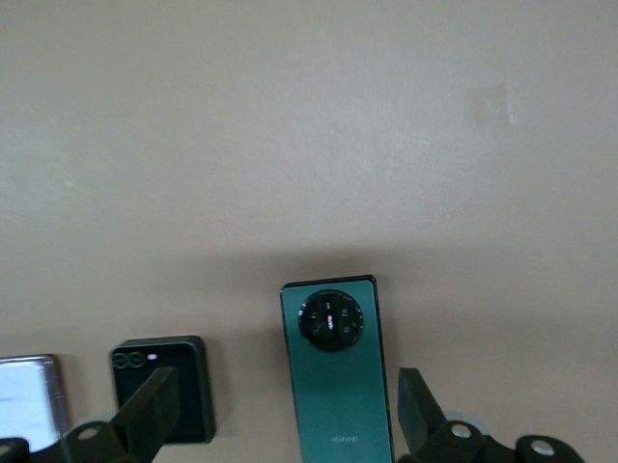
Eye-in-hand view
The z-distance from the camera to the black phone at <194, 397> is 28.6 centimeters.
The green phone at <337, 367> lies ahead of the gripper tips, along the gripper axis, by 10.8 centimeters.
To aim the arm at the black phone at <194, 397>, jog it 8.0 centimeters to the left and 7.3 centimeters down.
Moving straight along its axis, the tool tip reaches the level of the lilac phone at <29, 395> after 12.2 centimeters.
Pointing the TCP at the lilac phone at <29, 395> means moving it in the image down.
